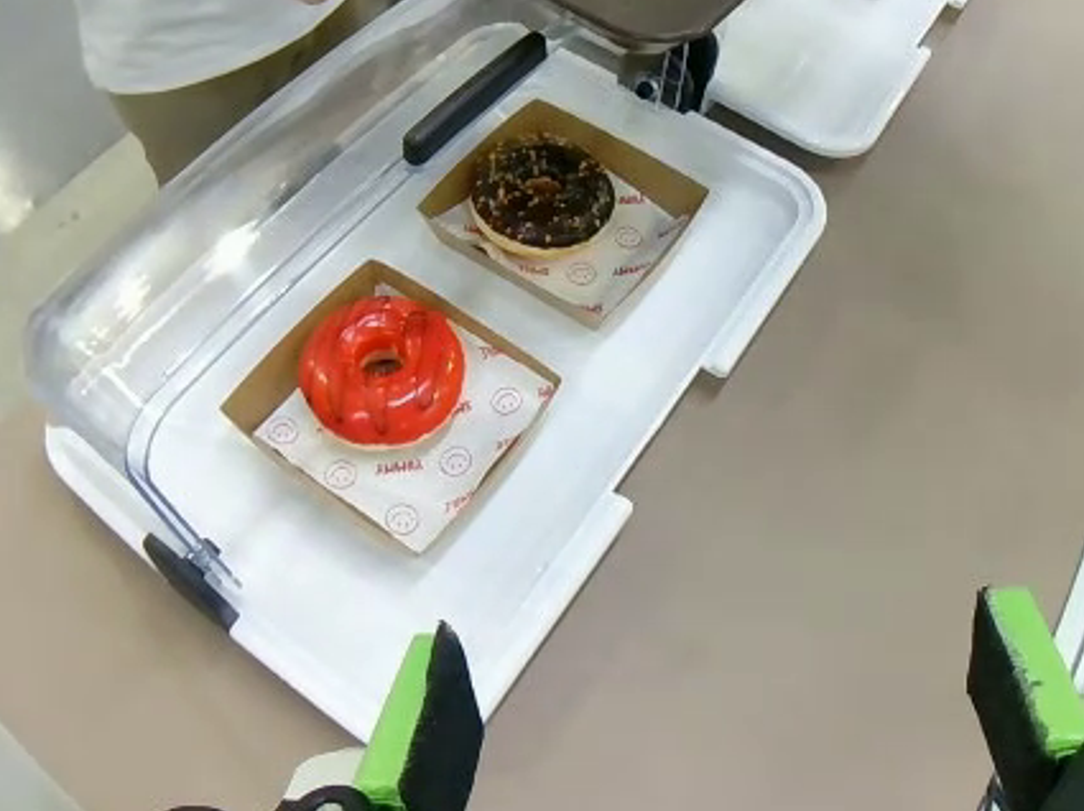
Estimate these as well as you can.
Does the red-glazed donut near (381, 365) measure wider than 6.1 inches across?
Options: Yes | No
No
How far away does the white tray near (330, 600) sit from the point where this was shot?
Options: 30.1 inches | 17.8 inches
17.8 inches
